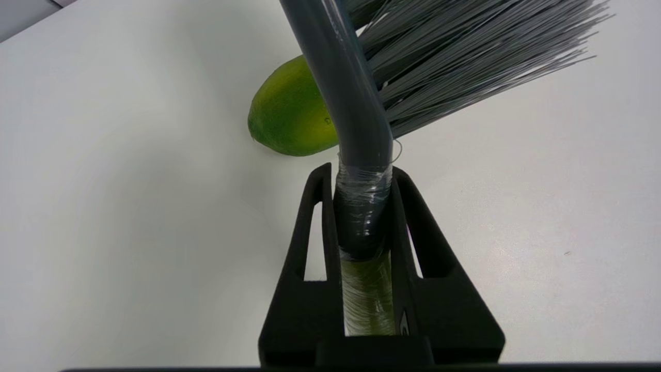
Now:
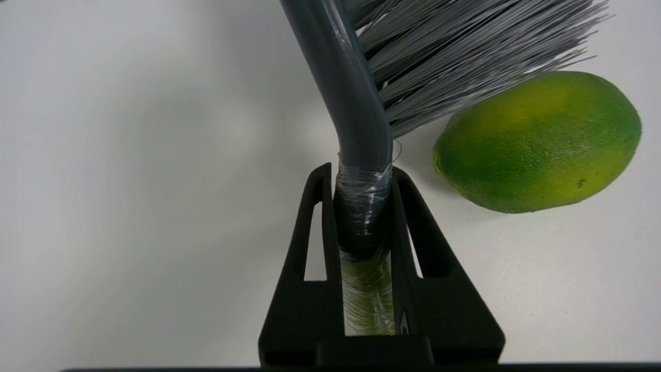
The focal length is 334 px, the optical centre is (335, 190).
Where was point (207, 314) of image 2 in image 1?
[125, 290]
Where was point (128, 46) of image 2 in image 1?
[33, 100]
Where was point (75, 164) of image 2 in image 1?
[3, 198]
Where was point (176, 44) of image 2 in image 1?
[70, 91]
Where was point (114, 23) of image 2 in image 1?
[19, 85]
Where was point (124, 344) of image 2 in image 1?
[62, 331]
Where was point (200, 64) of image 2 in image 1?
[90, 102]
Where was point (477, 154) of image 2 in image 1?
[263, 118]
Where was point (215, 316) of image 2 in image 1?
[131, 290]
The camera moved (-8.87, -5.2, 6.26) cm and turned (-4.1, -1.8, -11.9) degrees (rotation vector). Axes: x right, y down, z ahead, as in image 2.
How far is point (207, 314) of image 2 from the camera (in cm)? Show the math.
Match in image 1: (125, 290)
Lens distortion: small
With the camera's turn undone = (125, 290) rotated by (4.1, 1.8, 11.9) degrees = (129, 220)
Shift in y = 220 - 314 = -94 px
Pixels from centre = 220 - 190 = 30 px
Depth = (focal length * move down - pixels from centre * move ahead) / shift = (334 * (-5.2) - 30 * 6.26) / (-94) = (-1736.8 - 187.8) / (-94) = -1924.6 / (-94) = 20.5 cm
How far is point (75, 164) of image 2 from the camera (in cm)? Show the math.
Match in image 1: (3, 198)
Lens distortion: small
With the camera's turn undone = (3, 198) rotated by (4.1, 1.8, 11.9) degrees = (28, 108)
Shift in y = 108 - 164 = -56 px
Pixels from centre = 108 - 190 = -82 px
Depth = (focal length * move down - pixels from centre * move ahead) / shift = (334 * (-5.2) - (-82) * 6.26) / (-56) = (-1736.8 - (-513.32)) / (-56) = -1223.48 / (-56) = 21.8 cm
